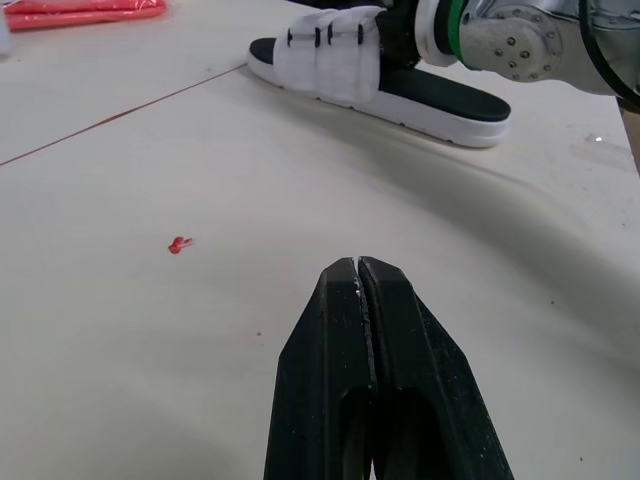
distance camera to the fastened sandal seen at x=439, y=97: 13 inches
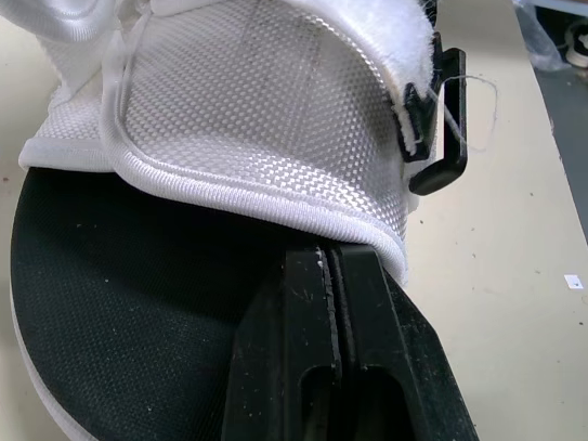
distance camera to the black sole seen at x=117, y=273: 4 inches
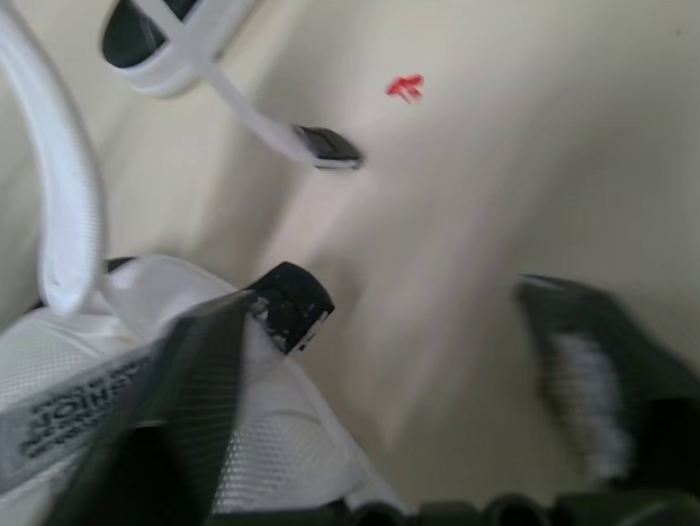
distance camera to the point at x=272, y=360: 4 inches
